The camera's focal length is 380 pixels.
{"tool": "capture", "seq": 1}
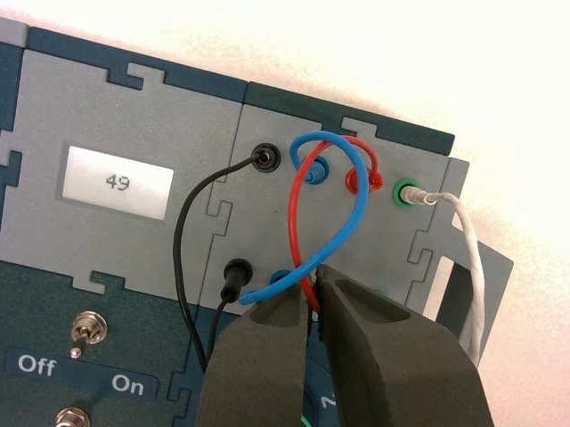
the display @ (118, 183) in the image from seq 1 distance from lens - 17.8 cm
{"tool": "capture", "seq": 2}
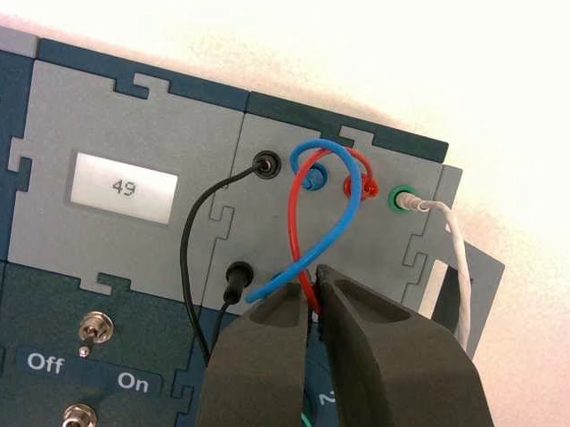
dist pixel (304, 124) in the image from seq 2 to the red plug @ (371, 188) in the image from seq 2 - 4.4 cm
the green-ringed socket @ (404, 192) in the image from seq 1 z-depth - 17.2 cm
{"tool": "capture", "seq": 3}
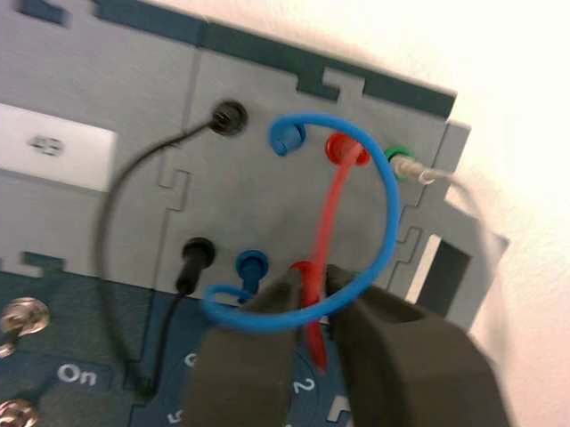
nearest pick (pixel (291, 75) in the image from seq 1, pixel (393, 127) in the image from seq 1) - Pixel (393, 127) in the image from seq 1
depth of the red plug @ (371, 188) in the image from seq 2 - 17.8 cm
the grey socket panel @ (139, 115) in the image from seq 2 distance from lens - 17.9 cm
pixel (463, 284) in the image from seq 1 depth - 19.4 cm
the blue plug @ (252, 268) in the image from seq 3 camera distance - 16.0 cm
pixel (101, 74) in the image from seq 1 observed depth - 17.0 cm
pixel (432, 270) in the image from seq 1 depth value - 18.5 cm
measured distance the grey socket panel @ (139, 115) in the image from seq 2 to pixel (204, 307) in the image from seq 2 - 10.0 cm
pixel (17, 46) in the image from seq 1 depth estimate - 16.8 cm
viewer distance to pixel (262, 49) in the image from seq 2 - 25.3 cm
